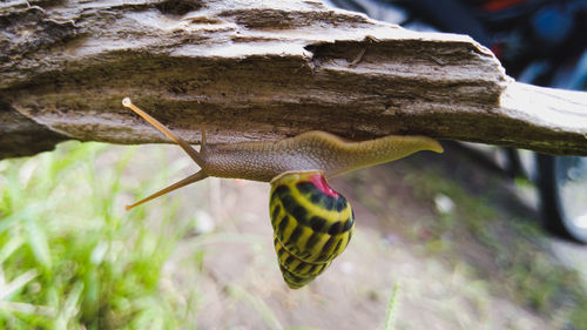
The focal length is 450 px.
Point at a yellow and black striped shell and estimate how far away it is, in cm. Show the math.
Position in the image: (308, 224)
Opposite edges: (307, 172), (308, 282)
Size in the image = sqrt((308 - 307)^2 + (282 - 172)^2) = 110 px
Physical size ≈ 1.9 cm
Depth = focal length * physical size / size in the image = 450 * 1.9 / 110 = 7.8 cm
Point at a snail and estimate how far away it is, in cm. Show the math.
Position in the image: (296, 187)
Opposite edges: (122, 102), (442, 152)
Size in the image = sqrt((442 - 122)^2 + (152 - 102)^2) = 324 px
Physical size ≈ 5.9 cm
Depth = focal length * physical size / size in the image = 450 * 5.9 / 324 = 8.2 cm
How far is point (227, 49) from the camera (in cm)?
7.4
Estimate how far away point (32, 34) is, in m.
0.08
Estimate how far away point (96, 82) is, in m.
0.08
